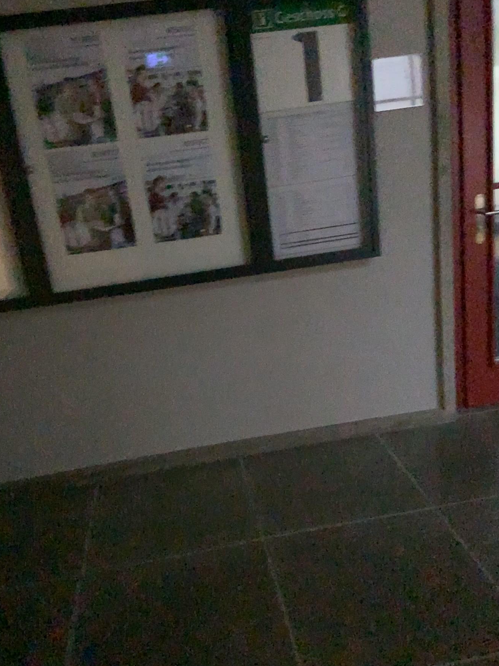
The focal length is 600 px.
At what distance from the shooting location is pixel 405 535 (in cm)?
220

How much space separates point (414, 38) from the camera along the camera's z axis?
2.51 meters

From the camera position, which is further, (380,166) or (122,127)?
(380,166)

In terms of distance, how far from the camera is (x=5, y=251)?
249 centimetres

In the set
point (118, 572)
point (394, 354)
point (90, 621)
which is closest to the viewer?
point (90, 621)

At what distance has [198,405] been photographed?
9.34 feet

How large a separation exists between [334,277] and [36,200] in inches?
52.7

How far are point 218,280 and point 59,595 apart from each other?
1.39 meters

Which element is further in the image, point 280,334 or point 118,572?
point 280,334

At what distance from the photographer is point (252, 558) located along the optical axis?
219 centimetres

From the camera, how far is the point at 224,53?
7.87 feet

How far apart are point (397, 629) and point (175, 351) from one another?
146 centimetres

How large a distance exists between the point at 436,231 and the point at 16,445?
2.18 m

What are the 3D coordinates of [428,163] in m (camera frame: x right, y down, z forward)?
(0.80, -0.76, 2.70)

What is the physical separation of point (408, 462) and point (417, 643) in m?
1.01

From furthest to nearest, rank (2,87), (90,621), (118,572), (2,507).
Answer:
1. (2,507)
2. (2,87)
3. (118,572)
4. (90,621)

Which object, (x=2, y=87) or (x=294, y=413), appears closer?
(x=2, y=87)

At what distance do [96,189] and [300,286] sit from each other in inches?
39.1

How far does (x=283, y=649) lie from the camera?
1.77m

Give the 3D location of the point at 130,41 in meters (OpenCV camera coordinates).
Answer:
(-0.47, -1.16, 2.36)

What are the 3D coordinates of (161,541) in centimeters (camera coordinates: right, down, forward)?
(-34, 80, 233)

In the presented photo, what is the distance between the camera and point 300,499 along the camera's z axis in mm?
2503

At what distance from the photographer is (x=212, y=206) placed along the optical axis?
2590 mm
